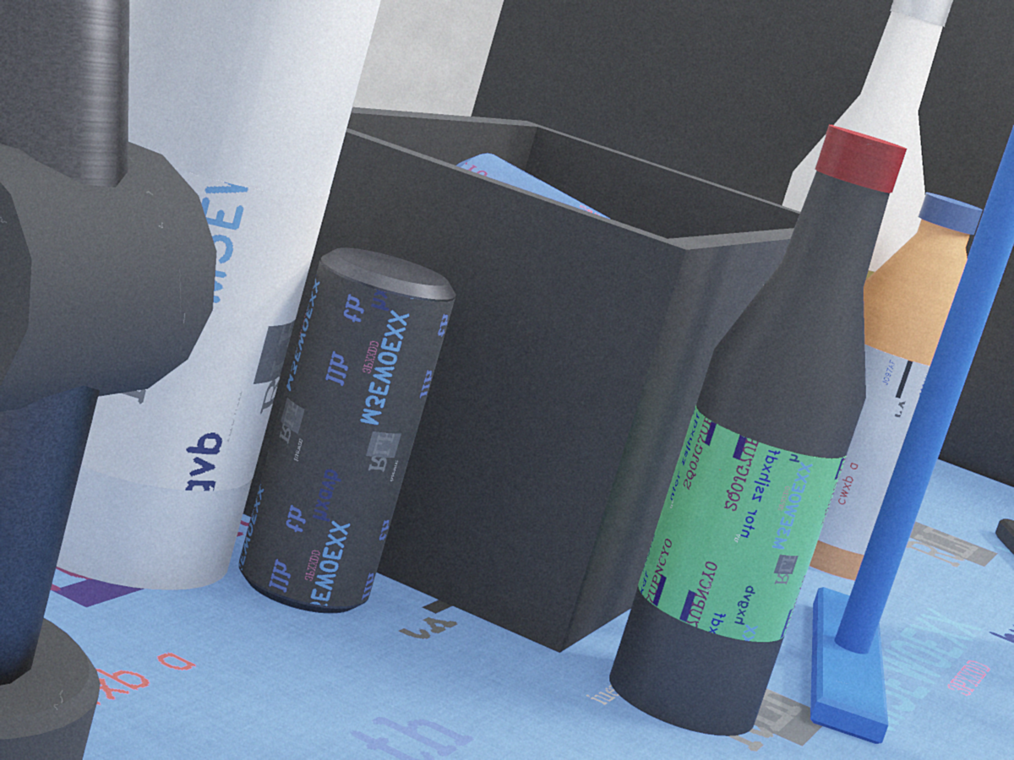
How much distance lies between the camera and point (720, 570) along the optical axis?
697 millimetres

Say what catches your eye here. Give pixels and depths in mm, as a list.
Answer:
- can (345, 430): 696 mm

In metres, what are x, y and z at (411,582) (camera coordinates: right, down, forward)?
(-0.039, 0.084, 0.772)

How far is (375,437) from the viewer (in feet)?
2.29

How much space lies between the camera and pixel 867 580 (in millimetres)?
815

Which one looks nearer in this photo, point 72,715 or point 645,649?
point 72,715

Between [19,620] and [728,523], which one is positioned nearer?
[19,620]

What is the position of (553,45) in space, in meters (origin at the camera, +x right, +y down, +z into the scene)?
(0.036, -0.260, 1.450)

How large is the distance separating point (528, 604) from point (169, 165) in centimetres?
29.7

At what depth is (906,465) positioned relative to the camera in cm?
80.3

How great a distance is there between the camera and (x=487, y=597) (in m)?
0.76

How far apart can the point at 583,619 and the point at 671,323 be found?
0.423 ft

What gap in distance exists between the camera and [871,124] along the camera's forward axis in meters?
1.01

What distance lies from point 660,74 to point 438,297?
76.1 centimetres

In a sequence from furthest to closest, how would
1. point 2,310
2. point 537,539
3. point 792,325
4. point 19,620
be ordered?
point 537,539
point 792,325
point 19,620
point 2,310

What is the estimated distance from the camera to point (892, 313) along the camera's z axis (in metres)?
0.95

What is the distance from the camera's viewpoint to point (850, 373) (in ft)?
2.26

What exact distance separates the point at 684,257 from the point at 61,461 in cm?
29.6
